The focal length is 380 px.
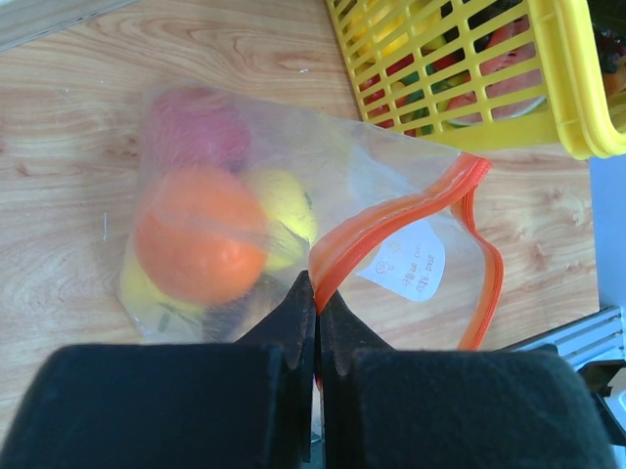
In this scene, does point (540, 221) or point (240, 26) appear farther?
point (540, 221)

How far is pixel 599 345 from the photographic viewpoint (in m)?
0.649

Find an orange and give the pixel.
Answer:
[200, 234]

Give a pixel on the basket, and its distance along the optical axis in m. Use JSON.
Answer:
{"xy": [548, 79], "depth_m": 0.209}

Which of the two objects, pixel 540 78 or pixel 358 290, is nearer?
pixel 540 78

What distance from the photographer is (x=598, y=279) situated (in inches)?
27.62

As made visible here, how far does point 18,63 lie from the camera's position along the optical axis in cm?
27.5

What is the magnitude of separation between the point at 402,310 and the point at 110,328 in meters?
0.298

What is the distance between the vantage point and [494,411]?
0.031m

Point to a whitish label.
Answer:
[406, 263]

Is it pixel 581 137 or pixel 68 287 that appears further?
pixel 68 287

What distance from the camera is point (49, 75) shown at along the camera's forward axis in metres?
0.283

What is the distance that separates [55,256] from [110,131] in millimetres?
106

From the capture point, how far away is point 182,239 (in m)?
0.274

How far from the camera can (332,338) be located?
0.086 meters

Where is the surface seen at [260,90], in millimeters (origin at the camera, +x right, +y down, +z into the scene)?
(-56, -140, 362)

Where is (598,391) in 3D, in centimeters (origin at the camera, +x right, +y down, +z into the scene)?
(29.8, 16.4, 40.3)

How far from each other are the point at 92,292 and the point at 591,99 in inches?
13.89

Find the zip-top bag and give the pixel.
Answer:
[391,155]

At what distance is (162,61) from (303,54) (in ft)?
0.450

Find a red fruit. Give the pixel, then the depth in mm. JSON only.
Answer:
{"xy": [192, 127], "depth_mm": 328}

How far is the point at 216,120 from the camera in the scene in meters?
0.340
